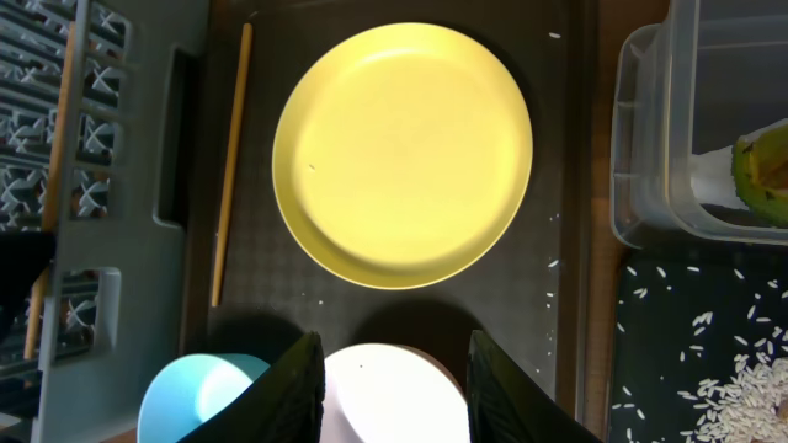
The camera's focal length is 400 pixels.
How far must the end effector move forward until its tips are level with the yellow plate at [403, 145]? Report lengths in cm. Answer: 21.5 cm
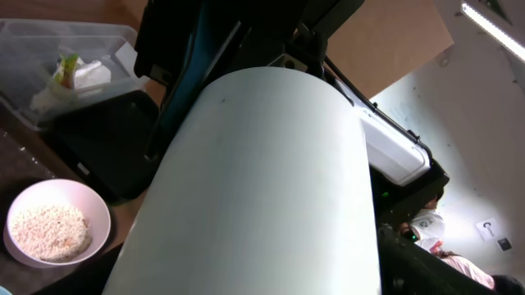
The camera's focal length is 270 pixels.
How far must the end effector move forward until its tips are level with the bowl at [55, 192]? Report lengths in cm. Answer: 23.6 cm
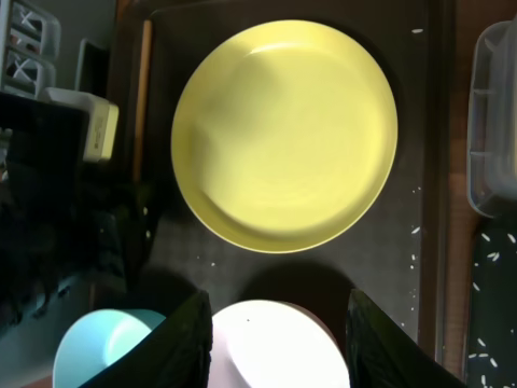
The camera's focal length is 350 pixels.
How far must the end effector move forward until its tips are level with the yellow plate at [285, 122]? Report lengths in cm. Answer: 21.7 cm
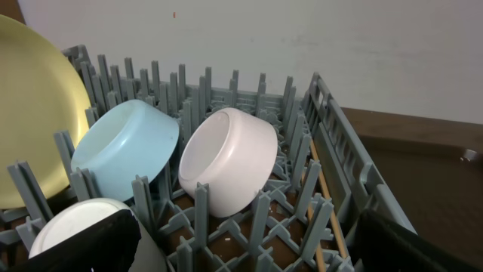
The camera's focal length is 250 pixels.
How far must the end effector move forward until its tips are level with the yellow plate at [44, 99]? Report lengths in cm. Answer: 20.3 cm
